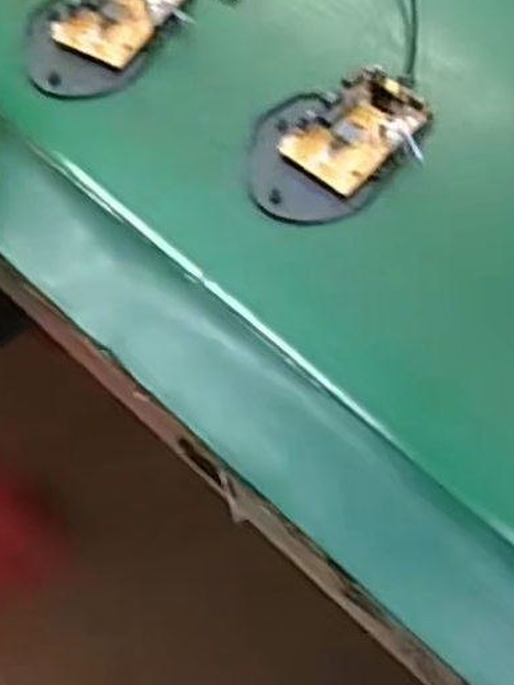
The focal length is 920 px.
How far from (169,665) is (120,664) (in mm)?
52

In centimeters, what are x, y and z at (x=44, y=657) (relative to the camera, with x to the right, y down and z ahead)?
(-22.1, 32.9, 101.7)

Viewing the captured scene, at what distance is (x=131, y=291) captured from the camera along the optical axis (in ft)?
1.374

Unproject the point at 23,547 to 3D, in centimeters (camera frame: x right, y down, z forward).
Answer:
(-24.4, 21.3, 101.1)

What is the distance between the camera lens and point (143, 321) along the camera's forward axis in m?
0.417

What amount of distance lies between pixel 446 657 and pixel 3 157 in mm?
299

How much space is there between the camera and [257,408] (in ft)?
1.305

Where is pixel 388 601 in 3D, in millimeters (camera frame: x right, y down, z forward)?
(52, 101, 366)

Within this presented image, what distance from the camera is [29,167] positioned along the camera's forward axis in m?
0.441

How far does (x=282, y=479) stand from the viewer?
38.5 cm

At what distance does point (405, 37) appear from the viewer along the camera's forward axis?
0.508m

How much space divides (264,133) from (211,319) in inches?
4.45

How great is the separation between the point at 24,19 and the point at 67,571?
662 mm

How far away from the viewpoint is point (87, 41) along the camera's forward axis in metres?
0.490

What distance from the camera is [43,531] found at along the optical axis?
3.324 ft

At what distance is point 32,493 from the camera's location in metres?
1.010
